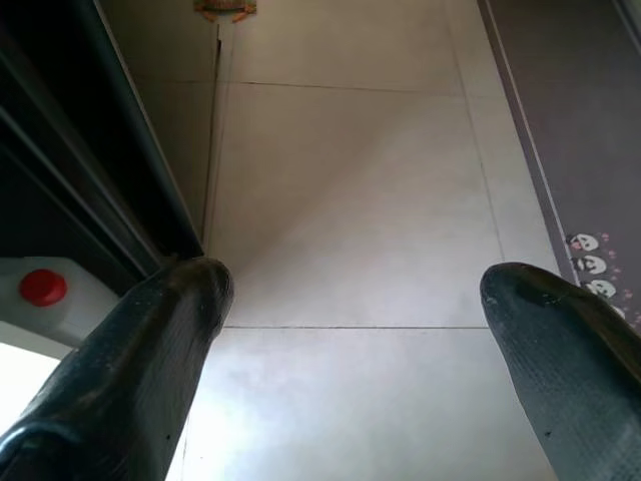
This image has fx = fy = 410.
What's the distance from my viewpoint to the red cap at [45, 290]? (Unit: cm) 44.0 cm.
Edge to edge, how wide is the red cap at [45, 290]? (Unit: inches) 1.9 in.
